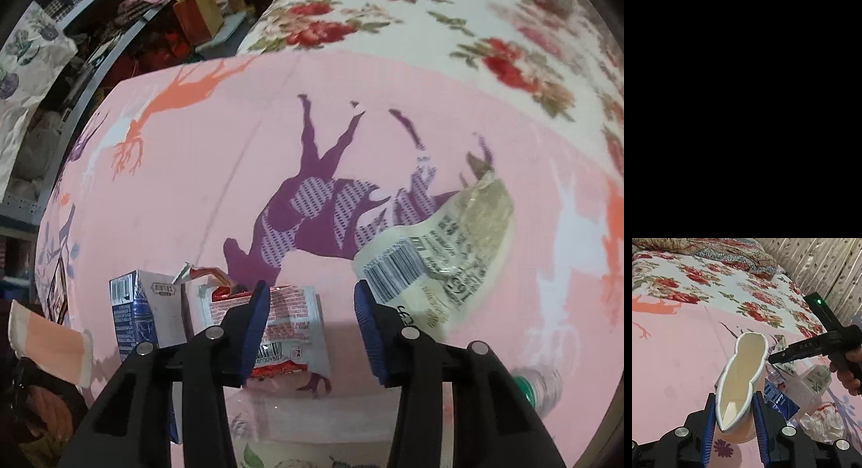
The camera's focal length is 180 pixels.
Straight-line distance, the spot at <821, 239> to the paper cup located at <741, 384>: 1896mm.
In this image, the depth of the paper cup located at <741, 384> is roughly 121mm.
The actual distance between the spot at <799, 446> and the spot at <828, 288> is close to 1719mm.
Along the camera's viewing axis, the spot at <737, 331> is 457mm out.
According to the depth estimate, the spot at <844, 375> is 283mm from the camera.
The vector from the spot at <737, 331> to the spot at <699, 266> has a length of 819mm.
